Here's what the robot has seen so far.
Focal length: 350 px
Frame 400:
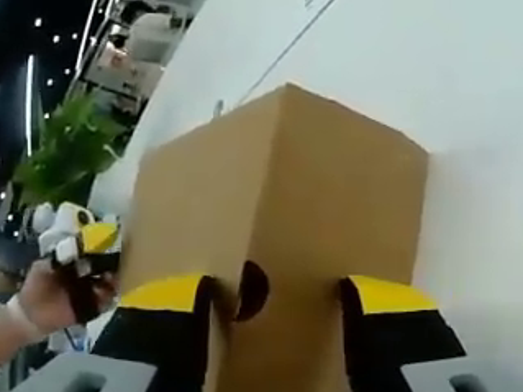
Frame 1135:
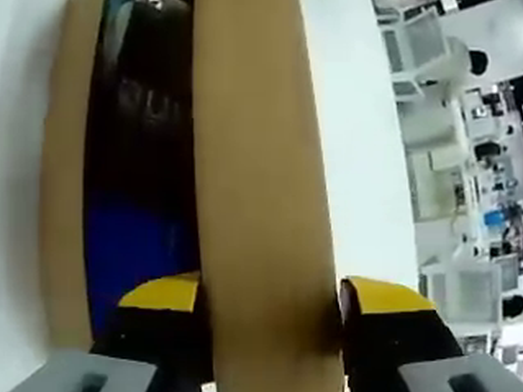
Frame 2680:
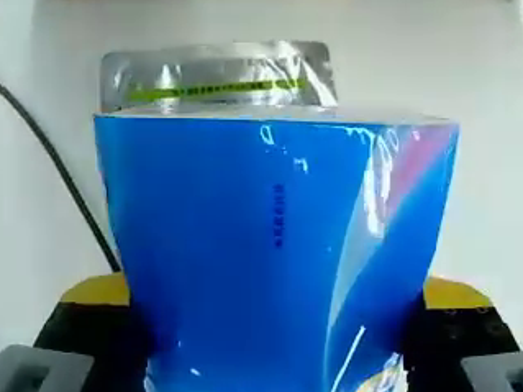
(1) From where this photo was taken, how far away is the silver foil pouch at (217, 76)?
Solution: About 15.1 centimeters
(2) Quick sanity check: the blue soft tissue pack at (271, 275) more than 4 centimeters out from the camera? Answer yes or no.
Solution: Yes
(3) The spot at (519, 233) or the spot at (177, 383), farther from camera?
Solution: The spot at (519, 233)
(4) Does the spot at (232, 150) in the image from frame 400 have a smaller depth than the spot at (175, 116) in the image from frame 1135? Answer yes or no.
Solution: Yes
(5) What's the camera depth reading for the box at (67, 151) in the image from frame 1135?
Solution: About 16.4 centimeters
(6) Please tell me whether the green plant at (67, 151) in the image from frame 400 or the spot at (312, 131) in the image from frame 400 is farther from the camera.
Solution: The green plant at (67, 151) in the image from frame 400
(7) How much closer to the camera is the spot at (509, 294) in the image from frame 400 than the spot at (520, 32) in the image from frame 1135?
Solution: 366.3 centimeters
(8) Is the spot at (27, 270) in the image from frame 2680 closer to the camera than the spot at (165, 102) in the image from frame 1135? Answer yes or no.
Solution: Yes
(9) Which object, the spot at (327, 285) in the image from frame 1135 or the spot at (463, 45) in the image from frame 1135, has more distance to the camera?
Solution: The spot at (463, 45) in the image from frame 1135
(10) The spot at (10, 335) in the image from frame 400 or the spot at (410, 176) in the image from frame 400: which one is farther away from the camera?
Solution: The spot at (10, 335) in the image from frame 400
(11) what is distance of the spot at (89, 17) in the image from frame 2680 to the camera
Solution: About 14.4 centimeters
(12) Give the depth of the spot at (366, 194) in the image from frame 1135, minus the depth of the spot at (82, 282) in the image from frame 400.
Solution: 26.6 centimeters
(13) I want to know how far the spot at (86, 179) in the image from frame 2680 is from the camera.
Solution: About 15.9 centimeters
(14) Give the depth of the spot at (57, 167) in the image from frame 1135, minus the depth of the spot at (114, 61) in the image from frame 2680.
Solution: 3.0 centimeters
